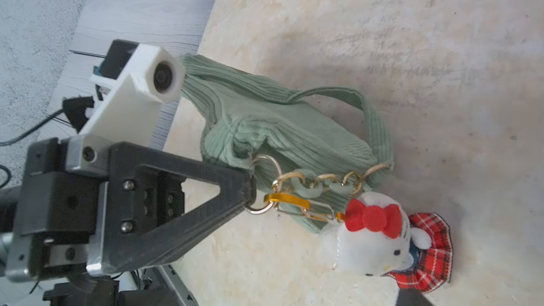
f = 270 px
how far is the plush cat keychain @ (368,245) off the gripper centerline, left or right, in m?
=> Should be 0.045m to the right.
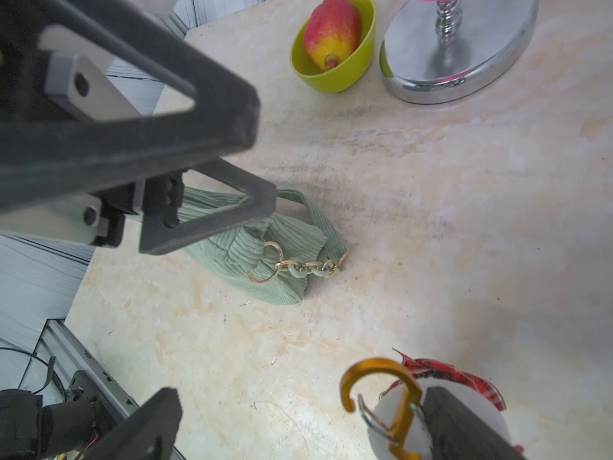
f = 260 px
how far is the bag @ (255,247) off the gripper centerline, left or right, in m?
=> Should be 0.037m to the left.
